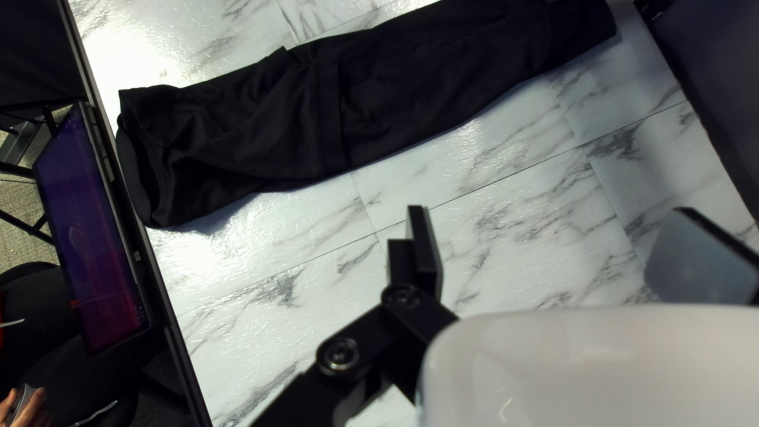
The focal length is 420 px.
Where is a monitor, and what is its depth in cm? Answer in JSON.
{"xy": [91, 230], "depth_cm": 63.5}
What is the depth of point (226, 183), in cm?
58.2
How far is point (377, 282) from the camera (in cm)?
57.2
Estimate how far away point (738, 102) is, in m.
0.524
